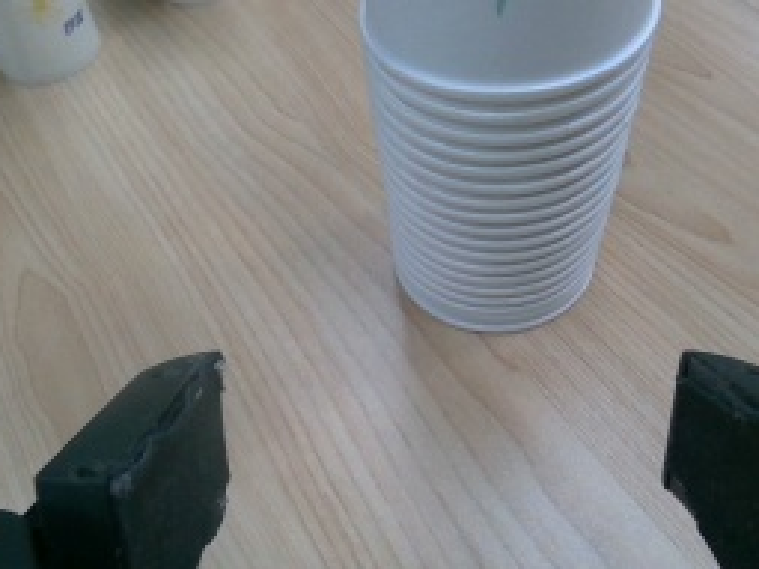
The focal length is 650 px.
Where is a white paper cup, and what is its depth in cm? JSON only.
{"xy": [40, 37], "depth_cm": 30.8}
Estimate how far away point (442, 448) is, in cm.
20.1
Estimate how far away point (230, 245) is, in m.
0.25
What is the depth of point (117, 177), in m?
0.28
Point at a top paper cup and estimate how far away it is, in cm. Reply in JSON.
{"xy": [498, 52], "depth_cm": 13.4}
